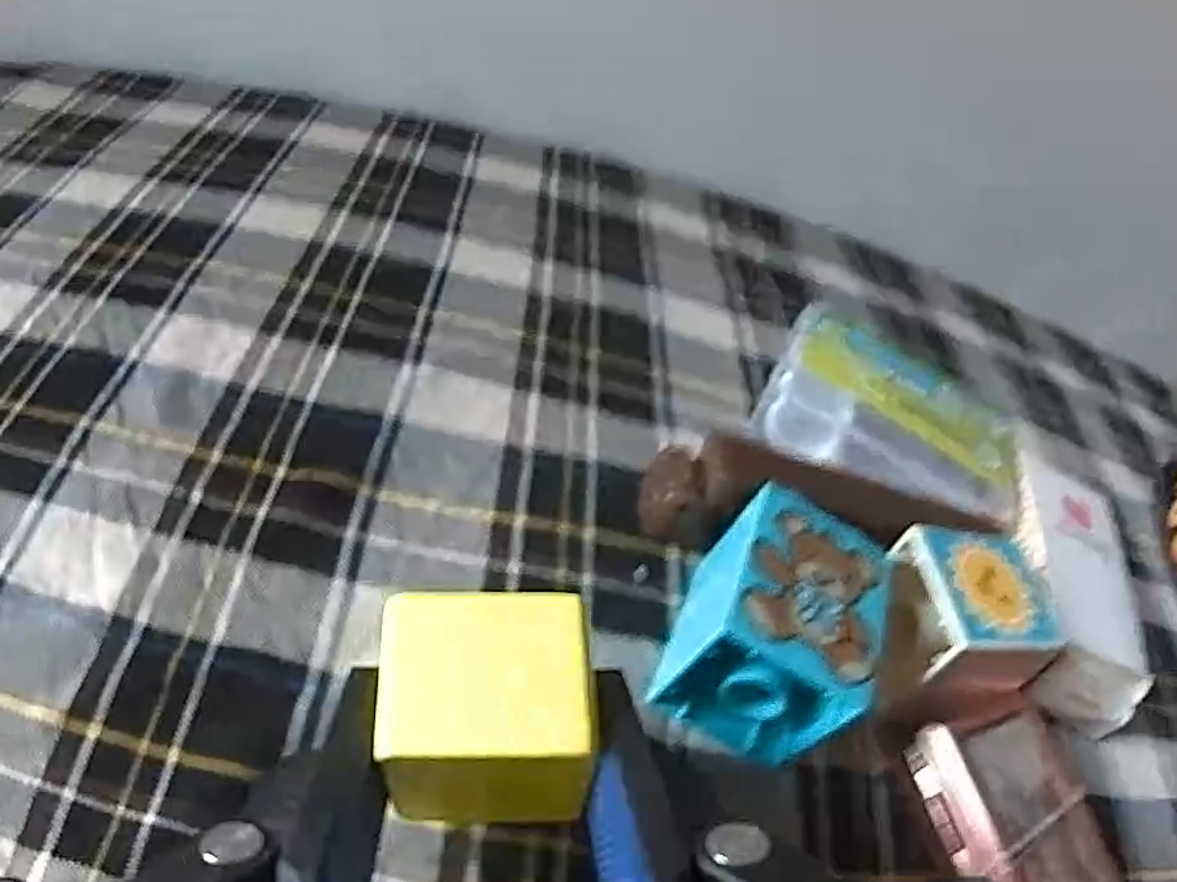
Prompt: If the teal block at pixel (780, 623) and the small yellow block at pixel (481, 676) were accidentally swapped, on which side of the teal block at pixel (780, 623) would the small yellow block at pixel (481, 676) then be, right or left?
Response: right

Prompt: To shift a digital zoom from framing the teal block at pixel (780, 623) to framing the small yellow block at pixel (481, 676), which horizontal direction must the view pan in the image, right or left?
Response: left

